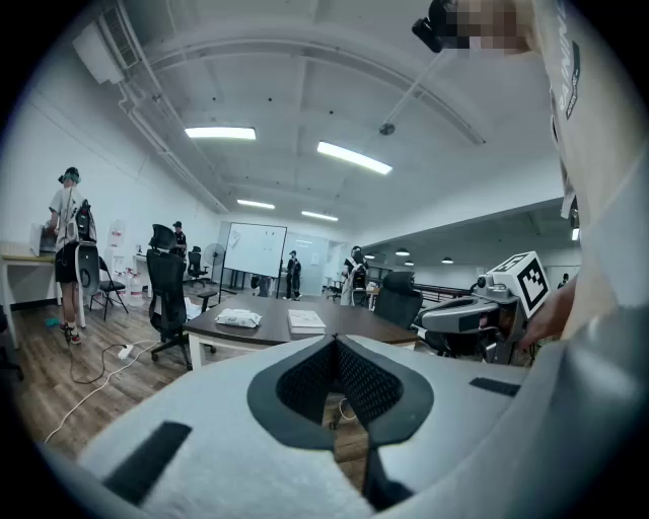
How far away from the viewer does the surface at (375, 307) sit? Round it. Approx. 1.3 m.
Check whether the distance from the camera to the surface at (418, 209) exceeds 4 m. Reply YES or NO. NO.
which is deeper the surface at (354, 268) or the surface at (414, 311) The surface at (354, 268).
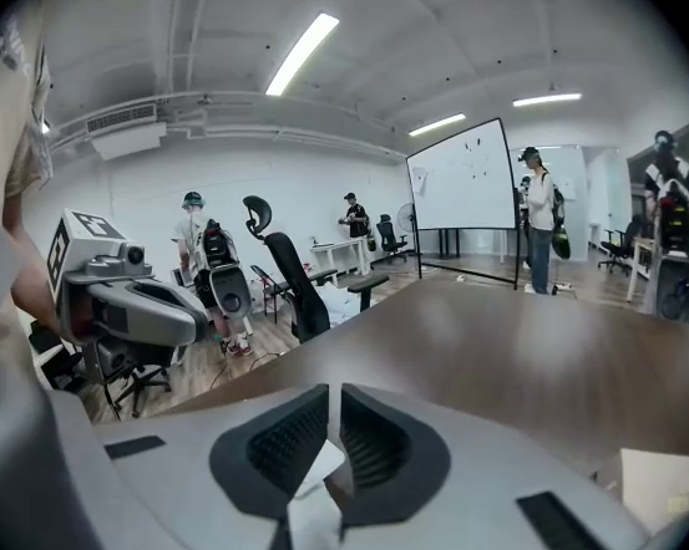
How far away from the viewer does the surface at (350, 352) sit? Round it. Approx. 0.3 m.
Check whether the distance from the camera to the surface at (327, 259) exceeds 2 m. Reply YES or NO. YES.
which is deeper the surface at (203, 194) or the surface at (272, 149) The surface at (272, 149).
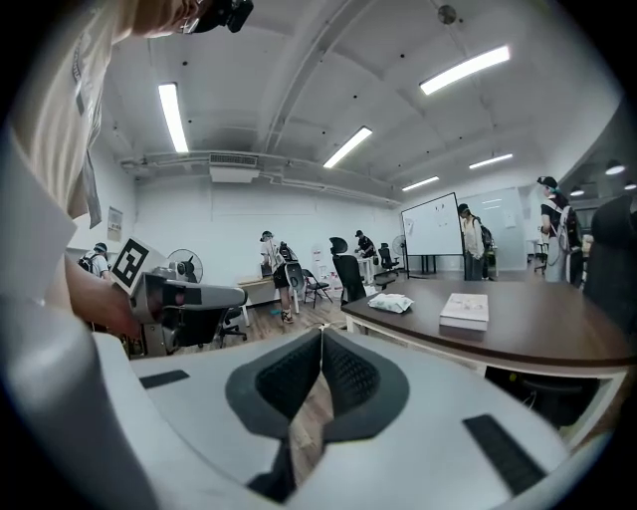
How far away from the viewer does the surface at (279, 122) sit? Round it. Approx. 2.1 m.
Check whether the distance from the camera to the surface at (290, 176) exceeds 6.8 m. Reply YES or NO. NO.
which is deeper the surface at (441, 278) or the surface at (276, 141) The surface at (441, 278).
